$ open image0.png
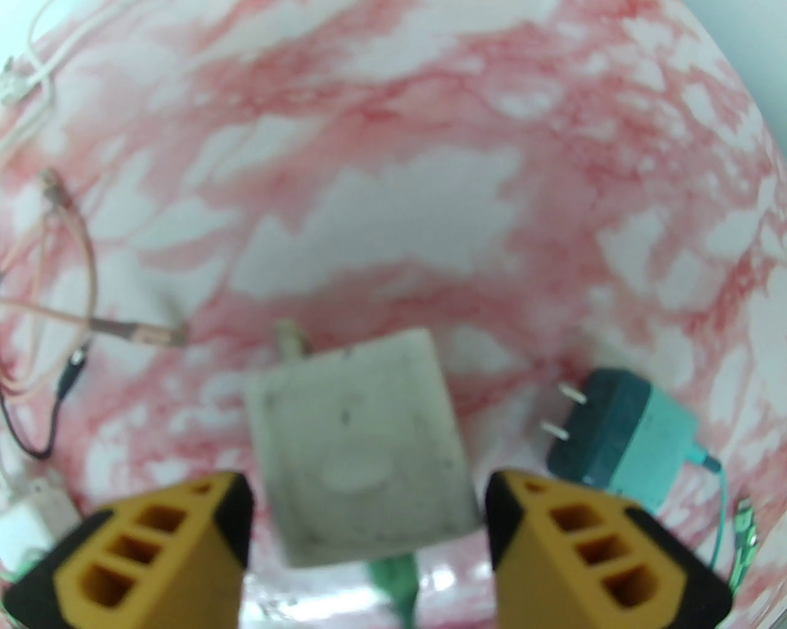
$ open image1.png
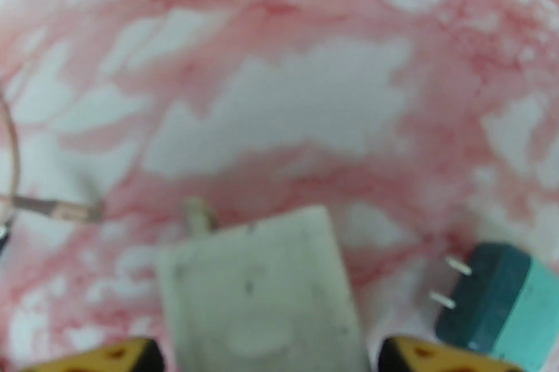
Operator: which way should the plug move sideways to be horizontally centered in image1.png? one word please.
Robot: Left.
